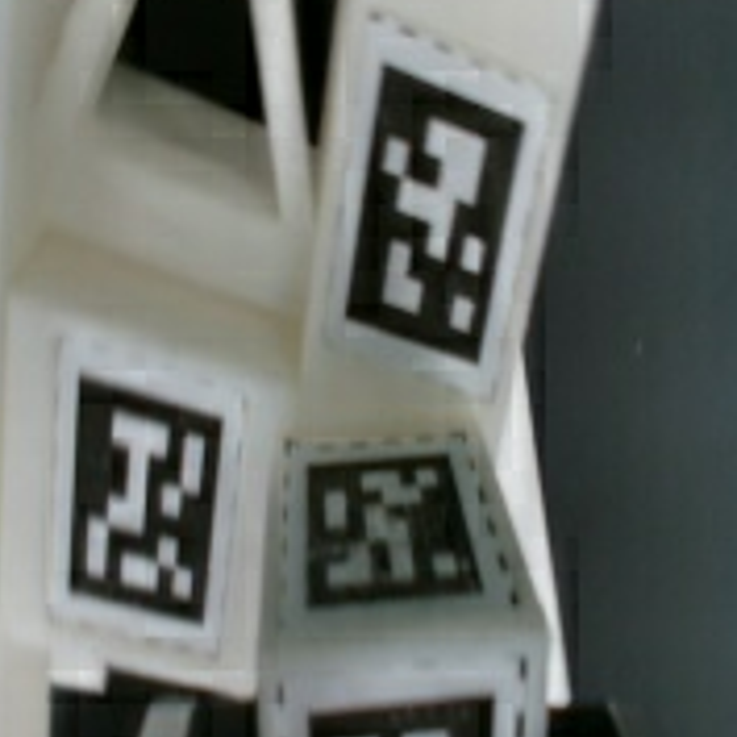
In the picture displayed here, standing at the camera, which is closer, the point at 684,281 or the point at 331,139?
the point at 331,139

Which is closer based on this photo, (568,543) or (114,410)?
(114,410)

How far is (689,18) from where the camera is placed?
18.9 centimetres

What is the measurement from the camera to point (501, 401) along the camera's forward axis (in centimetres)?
10.3

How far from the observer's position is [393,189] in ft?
0.310

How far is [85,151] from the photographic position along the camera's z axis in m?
0.098

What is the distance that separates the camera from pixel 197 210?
10.1 cm

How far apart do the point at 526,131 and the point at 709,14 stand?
4.94 inches

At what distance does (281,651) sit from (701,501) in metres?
0.201

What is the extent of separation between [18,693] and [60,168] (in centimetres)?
5.9

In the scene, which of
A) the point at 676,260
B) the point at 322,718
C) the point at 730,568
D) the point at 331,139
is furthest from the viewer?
the point at 730,568

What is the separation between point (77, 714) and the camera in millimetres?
218

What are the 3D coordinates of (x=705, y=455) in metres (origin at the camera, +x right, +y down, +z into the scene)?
(0.112, 0.016, 0.222)

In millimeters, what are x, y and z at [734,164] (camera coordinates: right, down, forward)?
(109, -34, 200)

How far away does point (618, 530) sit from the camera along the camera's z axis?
8.85 inches

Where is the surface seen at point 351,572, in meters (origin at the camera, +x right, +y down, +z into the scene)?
(-0.002, 0.013, 0.074)

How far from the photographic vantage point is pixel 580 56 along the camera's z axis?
93 mm

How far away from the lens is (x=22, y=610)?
10.2 centimetres

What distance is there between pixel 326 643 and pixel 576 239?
154mm

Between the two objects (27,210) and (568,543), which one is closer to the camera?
(27,210)

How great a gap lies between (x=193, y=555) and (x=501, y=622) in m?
0.054

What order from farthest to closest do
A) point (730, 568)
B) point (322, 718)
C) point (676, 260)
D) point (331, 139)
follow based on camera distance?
1. point (730, 568)
2. point (676, 260)
3. point (331, 139)
4. point (322, 718)
